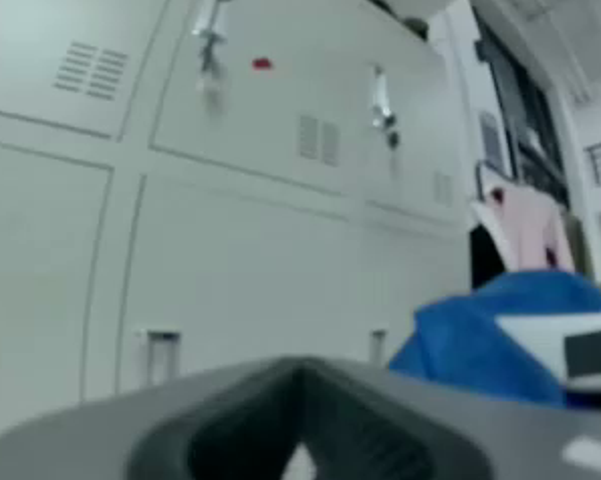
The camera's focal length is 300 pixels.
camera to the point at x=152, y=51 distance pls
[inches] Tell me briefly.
Approximately 11.3 in.
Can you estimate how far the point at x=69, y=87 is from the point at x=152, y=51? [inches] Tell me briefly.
Estimated: 4.1 in.
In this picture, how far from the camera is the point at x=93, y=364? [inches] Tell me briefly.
I'd say 9.3 in.
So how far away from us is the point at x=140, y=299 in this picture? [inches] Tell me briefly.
Its depth is about 10.5 in.
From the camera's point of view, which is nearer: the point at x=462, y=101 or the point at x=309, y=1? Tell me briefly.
The point at x=309, y=1 is closer to the camera.
